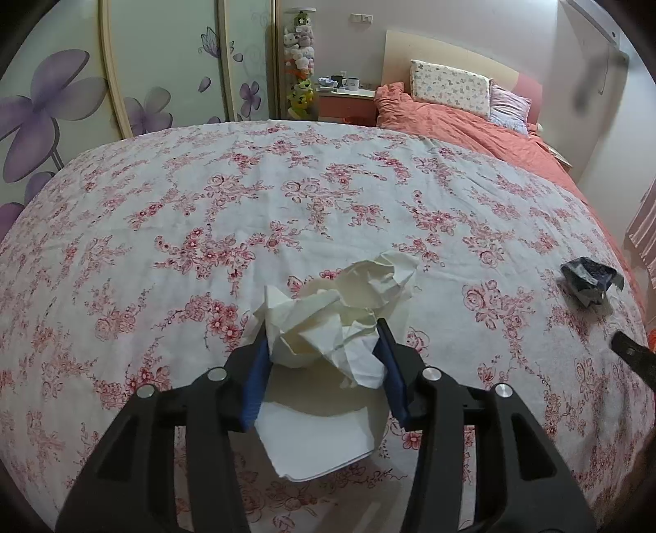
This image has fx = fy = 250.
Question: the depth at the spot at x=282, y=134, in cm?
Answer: 28.3 centimeters

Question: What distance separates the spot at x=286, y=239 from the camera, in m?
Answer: 0.168 meters

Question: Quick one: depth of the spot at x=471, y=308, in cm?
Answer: 13.8 centimeters

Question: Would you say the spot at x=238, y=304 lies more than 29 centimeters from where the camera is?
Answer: No

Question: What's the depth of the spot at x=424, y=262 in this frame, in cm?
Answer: 16.1 centimeters

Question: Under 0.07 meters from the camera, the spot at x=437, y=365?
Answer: No

